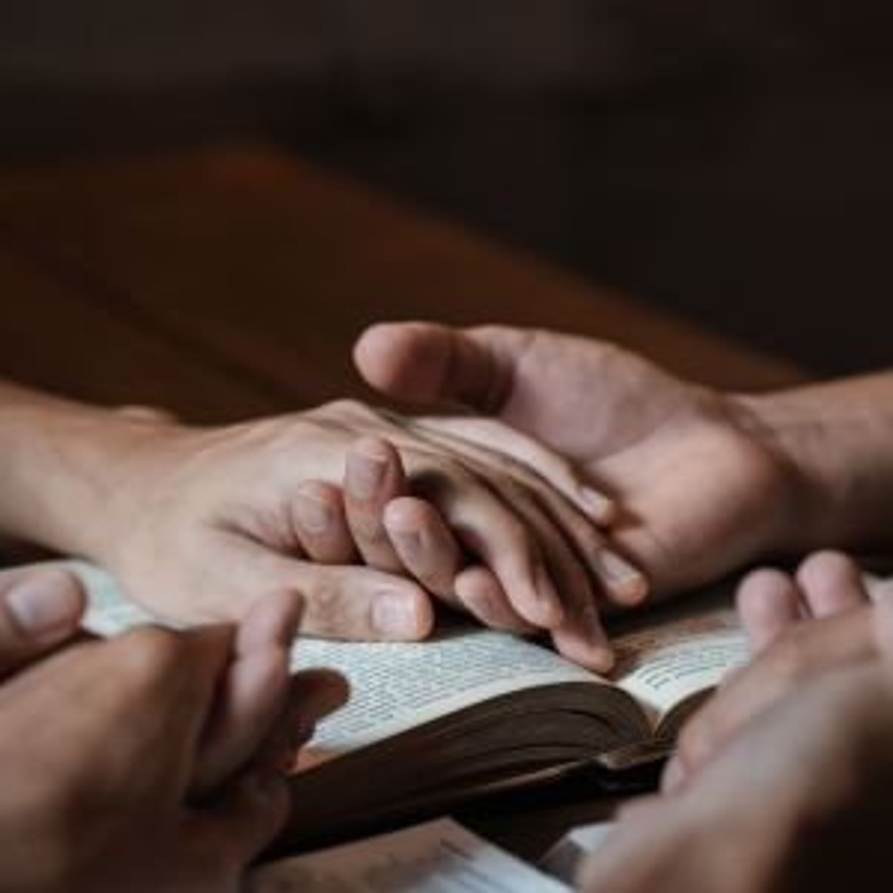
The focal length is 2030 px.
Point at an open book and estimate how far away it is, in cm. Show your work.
Pixel: (480, 709)
Edge pixels: (87, 626), (748, 656)
Size in pixels = sqrt((748 - 87)^2 + (656 - 626)^2) = 662 px
Real size ≈ 21.0 cm
Distance from the camera = focal length * real size / size in pixels = 2030 * 21.0 / 662 = 64.4 cm
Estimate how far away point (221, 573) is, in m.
0.716
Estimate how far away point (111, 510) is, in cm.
76.9
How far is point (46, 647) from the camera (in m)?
0.548
